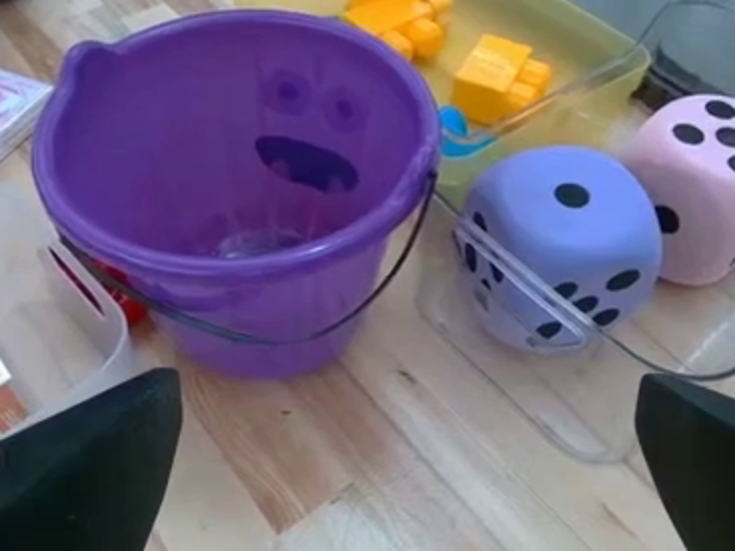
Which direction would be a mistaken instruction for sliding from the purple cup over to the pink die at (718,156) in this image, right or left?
Left
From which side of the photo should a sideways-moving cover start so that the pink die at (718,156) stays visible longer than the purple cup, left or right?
Left
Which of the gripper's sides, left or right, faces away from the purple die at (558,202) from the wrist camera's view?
Left
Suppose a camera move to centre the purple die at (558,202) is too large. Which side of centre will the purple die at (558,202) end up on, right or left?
Left
